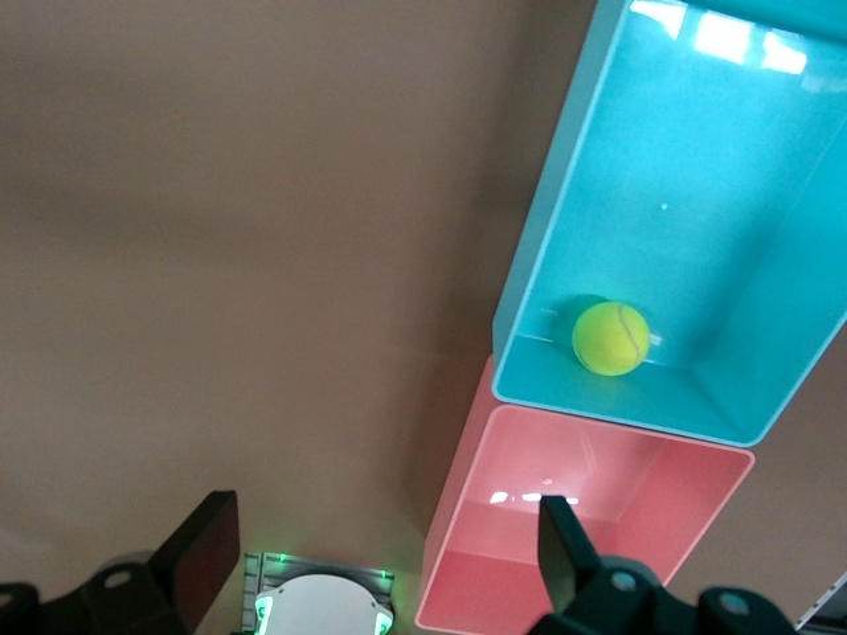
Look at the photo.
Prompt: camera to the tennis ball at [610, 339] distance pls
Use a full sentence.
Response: Looking through the camera, the tennis ball at [610, 339] is about 0.441 meters away.

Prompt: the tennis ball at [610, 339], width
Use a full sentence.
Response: The span of the tennis ball at [610, 339] from edge to edge is 0.068 meters.

